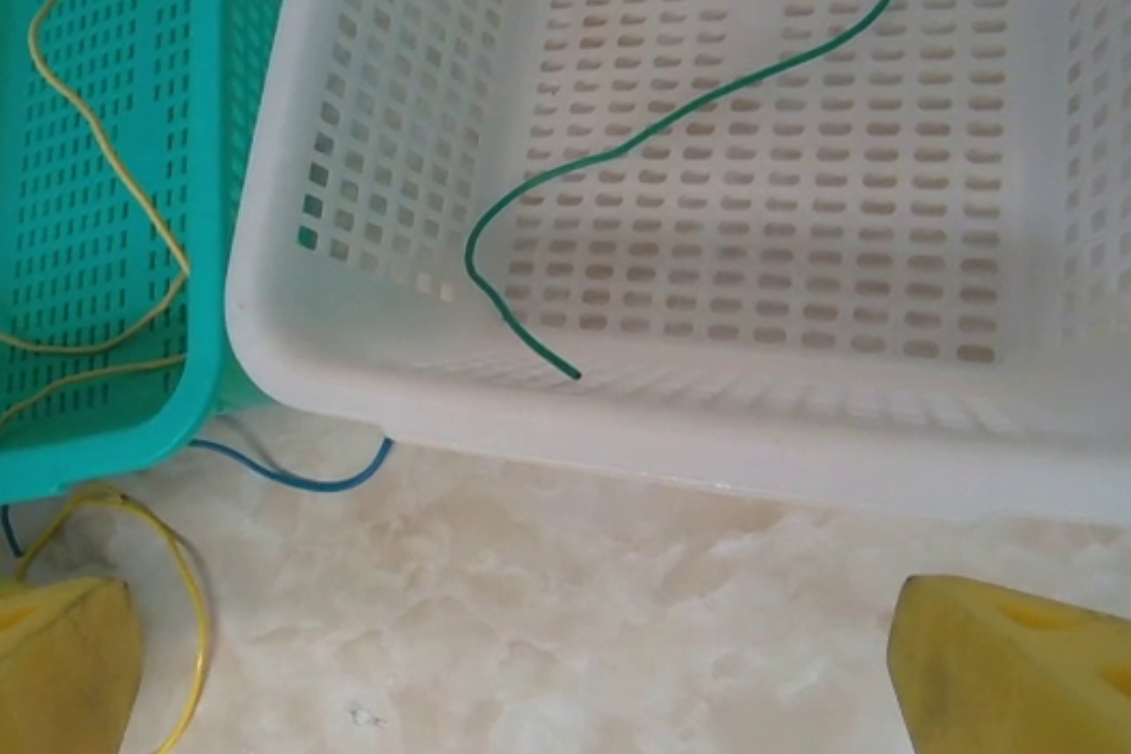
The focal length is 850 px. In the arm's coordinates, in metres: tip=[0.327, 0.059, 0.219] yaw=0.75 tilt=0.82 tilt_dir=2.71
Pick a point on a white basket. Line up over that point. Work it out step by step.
White basket: pixel (893, 280)
Where the gripper would land: (746, 572)
Gap right in the picture ~ 0.055 m
Gap up in the picture ~ 0.093 m
Picture right, in the arm's axes = (cos(yaw), sin(yaw)) = (cos(0.75), sin(0.75)) = (0.732, 0.682)
Picture up, in the arm's axes = (-sin(yaw), cos(yaw)) = (-0.682, 0.732)
Move = gap right * picture right + gap up * picture up = 0.055 * (0.732, 0.682) + 0.093 * (-0.682, 0.732) = (-0.023, 0.106) m
Target = tip + move = (0.327, 0.059) + (-0.023, 0.106) = (0.304, 0.165) m
Distance to move = sqrt((-0.023)**2 + 0.106**2) = 0.108 m
Lined up before moving (within 0.02 m)? 0.108 >= 0.02, so no
